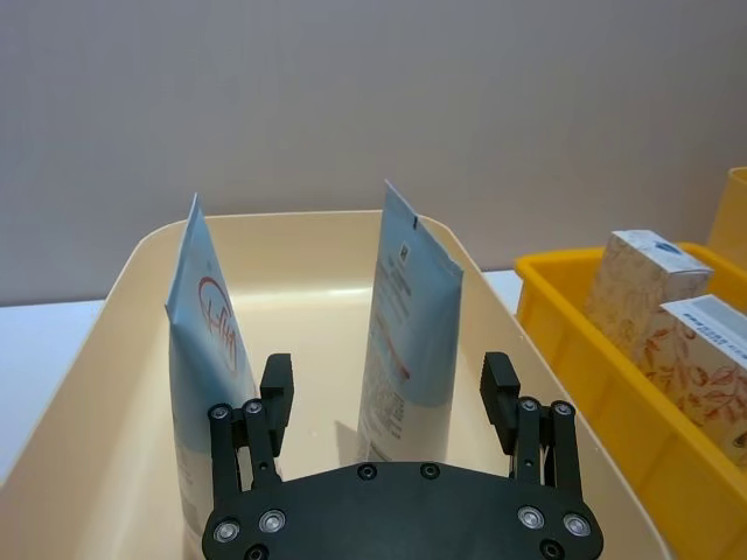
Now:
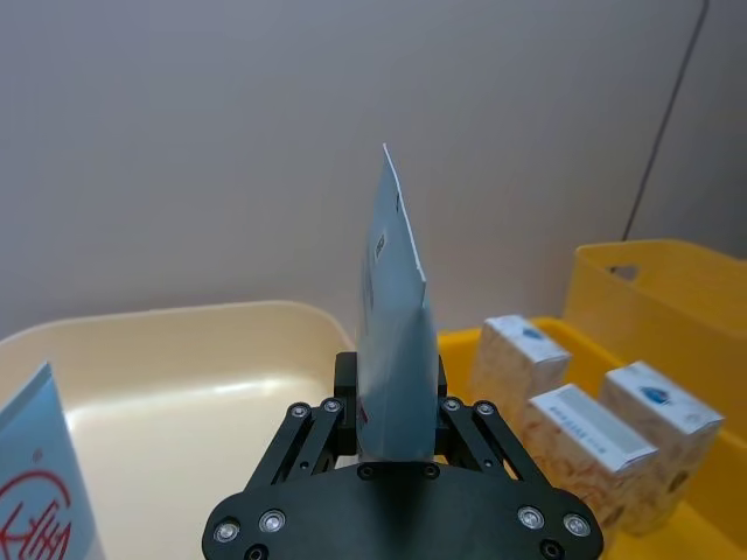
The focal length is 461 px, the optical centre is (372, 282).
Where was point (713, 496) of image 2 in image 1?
out of view
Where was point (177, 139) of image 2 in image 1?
[307, 41]
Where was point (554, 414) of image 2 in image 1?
[689, 320]
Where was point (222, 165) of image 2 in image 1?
[347, 68]
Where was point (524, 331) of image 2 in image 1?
[657, 245]
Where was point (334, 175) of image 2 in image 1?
[457, 80]
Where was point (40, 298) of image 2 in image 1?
[188, 195]
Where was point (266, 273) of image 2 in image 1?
[384, 182]
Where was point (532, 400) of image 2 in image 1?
[663, 306]
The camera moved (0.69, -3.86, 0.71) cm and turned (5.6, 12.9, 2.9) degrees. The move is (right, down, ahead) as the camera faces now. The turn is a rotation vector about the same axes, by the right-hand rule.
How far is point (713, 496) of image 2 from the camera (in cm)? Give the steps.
In image 1: out of view, so can't triangulate
Depth ~ 32.1 cm
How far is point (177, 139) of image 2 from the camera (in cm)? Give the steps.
In image 1: (307, 41)
Lens distortion: small
Corrected for the turn = (307, 41) rotated by (-5.6, -12.9, -2.9) degrees = (190, 89)
Shift in y = 89 - 139 = -50 px
Pixels from centre = 89 - 282 = -193 px
Depth = (focal length * move down - pixels from centre * move ahead) / shift = (461 * (-3.86) - (-193) * 0.71) / (-50) = (-1779.46 - (-137.03)) / (-50) = -1642.43 / (-50) = 32.8 cm
